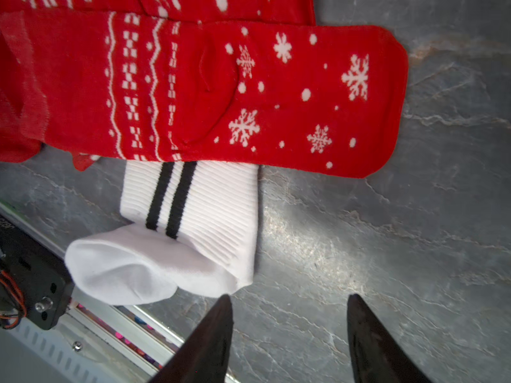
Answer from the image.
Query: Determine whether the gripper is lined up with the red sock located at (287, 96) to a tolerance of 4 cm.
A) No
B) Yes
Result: A) No
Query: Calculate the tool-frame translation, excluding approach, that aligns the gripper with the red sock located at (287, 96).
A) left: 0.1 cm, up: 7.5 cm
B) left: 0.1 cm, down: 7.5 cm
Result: A) left: 0.1 cm, up: 7.5 cm
